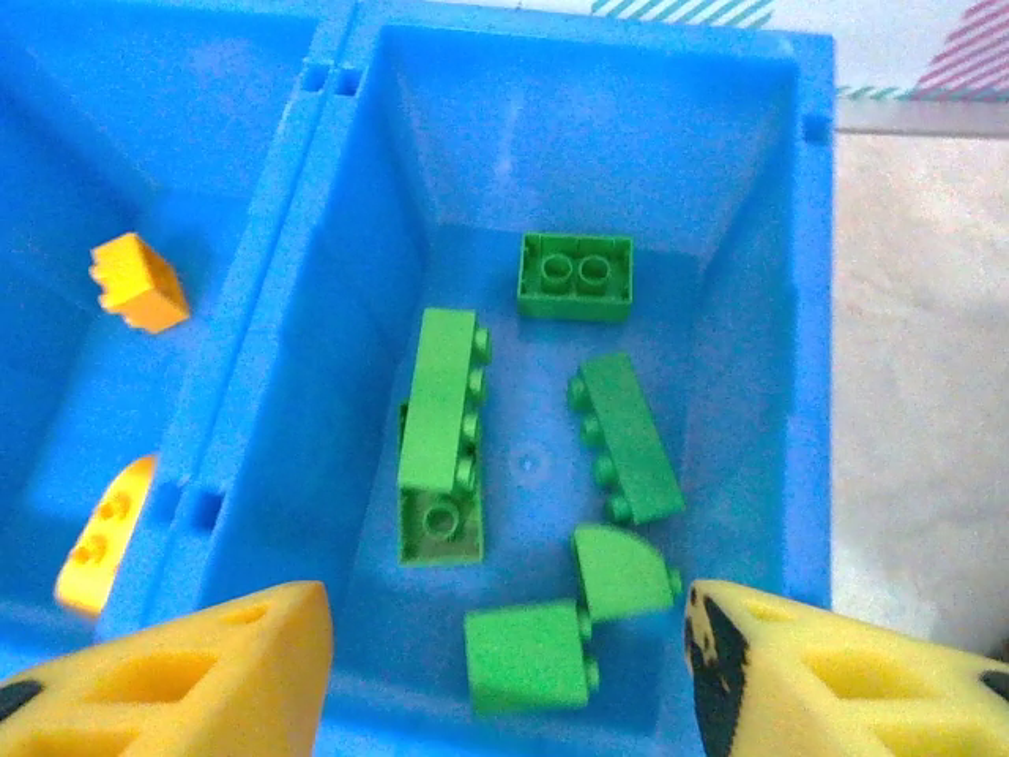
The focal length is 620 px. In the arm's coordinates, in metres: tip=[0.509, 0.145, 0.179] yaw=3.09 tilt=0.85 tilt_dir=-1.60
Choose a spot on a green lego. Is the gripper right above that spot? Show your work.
Green lego: at (573, 276)
Going straight down, the gripper lands at: (517, 624)
Error right in the picture ≈ 0.026 m
Error up in the picture ≈ 0.141 m
Picture right, in the arm's axes = (cos(yaw), sin(yaw)) = (cos(3.09), sin(3.09)) = (-0.999, 0.052)
Picture up, in the arm's axes = (-sin(yaw), cos(yaw)) = (-0.052, -0.999)
Move = error right * picture right + error up * picture up = 0.026 * (-0.999, 0.052) + 0.141 * (-0.052, -0.999) = (-0.033, -0.140) m
Goal = tip + move = (0.509, 0.145) + (-0.033, -0.140) = (0.476, 0.005) m
Distance to move = sqrt((-0.033)^2 + (-0.140)^2) = 0.144 m
Lined up (within 0.02 m)? 0.144 >= 0.02, so no
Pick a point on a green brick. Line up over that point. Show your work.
Green brick: at (527, 663)
Going straight down, the gripper lands at: (517, 624)
Error right in the picture ≈ 0.003 m
Error up in the picture ≈ -0.013 m
Picture right, in the arm's axes = (cos(yaw), sin(yaw)) = (cos(3.09), sin(3.09)) = (-0.999, 0.052)
Picture up, in the arm's axes = (-sin(yaw), cos(yaw)) = (-0.052, -0.999)
Move = error right * picture right + error up * picture up = 0.003 * (-0.999, 0.052) + (-0.013) * (-0.052, -0.999) = (-0.002, 0.013) m
Goal = tip + move = (0.509, 0.145) + (-0.002, 0.013) = (0.507, 0.158) m
Distance to move = sqrt((-0.002)^2 + 0.013^2) = 0.013 m
Lined up to begin with (within 0.02 m)? 0.013 < 0.02, so yes
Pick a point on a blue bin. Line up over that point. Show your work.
Blue bin: at (464, 130)
Going straight down, the gripper lands at: (517, 624)
Error right in the picture ≈ -0.017 m
Error up in the picture ≈ 0.173 m
Picture right, in the arm's axes = (cos(yaw), sin(yaw)) = (cos(3.09), sin(3.09)) = (-0.999, 0.052)
Picture up, in the arm's axes = (-sin(yaw), cos(yaw)) = (-0.052, -0.999)
Move = error right * picture right + error up * picture up = -0.017 * (-0.999, 0.052) + 0.173 * (-0.052, -0.999) = (0.008, -0.174) m
Goal = tip + move = (0.509, 0.145) + (0.008, -0.174) = (0.517, -0.029) m
Distance to move = sqrt(0.008^2 + (-0.174)^2) = 0.174 m
Lined up to begin with (within 0.02 m)? 0.174 >= 0.02, so no
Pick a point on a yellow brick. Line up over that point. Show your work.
Yellow brick: at (142, 290)
Going straight down, the gripper lands at: (517, 624)
Error right in the picture ≈ -0.158 m
Error up in the picture ≈ 0.133 m
Picture right, in the arm's axes = (cos(yaw), sin(yaw)) = (cos(3.09), sin(3.09)) = (-0.999, 0.052)
Picture up, in the arm's axes = (-sin(yaw), cos(yaw)) = (-0.052, -0.999)
Move = error right * picture right + error up * picture up = -0.158 * (-0.999, 0.052) + 0.133 * (-0.052, -0.999) = (0.151, -0.141) m
Goal = tip + move = (0.509, 0.145) + (0.151, -0.141) = (0.660, 0.004) m
Distance to move = sqrt(0.151^2 + (-0.141)^2) = 0.207 m
Lined up to begin with (within 0.02 m)? 0.207 >= 0.02, so no
